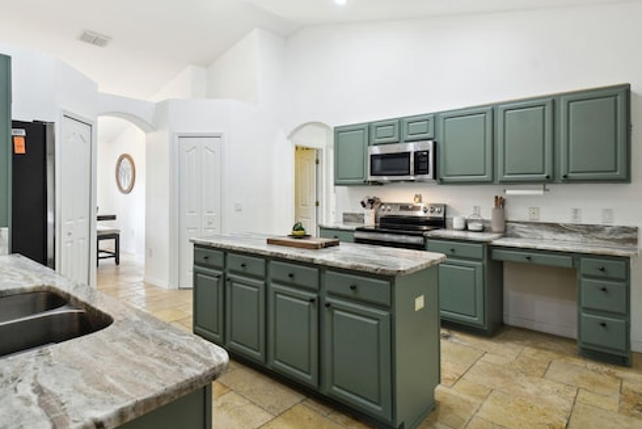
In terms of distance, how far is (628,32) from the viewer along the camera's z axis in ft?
11.1

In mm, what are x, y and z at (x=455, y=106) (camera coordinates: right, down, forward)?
(1420, -1165, 4235)

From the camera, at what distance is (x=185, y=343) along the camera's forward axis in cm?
102

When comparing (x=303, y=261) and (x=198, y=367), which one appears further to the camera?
(x=303, y=261)

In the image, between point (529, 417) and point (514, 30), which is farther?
point (514, 30)

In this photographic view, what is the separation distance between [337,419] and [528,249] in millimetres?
2215

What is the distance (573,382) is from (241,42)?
5326mm

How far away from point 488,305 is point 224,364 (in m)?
3.22

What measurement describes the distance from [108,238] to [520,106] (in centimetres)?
639

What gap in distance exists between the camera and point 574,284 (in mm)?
3756

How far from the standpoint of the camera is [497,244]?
3.61 m

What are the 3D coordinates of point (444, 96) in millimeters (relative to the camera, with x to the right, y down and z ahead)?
(1334, -1302, 4300)

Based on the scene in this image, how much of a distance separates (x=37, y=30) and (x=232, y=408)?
4967 mm

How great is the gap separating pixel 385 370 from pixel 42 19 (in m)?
5.23

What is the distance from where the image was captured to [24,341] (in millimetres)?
1255

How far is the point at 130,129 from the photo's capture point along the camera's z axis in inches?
305

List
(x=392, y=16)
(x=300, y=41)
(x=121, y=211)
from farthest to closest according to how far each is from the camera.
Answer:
(x=121, y=211)
(x=300, y=41)
(x=392, y=16)

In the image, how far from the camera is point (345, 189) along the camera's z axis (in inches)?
206

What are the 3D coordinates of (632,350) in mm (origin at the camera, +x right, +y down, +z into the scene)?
(2525, 1102, 3507)

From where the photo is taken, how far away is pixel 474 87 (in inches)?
162

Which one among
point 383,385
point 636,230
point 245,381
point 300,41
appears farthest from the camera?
point 300,41

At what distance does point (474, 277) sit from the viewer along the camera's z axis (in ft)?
11.9

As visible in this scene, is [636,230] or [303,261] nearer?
[303,261]
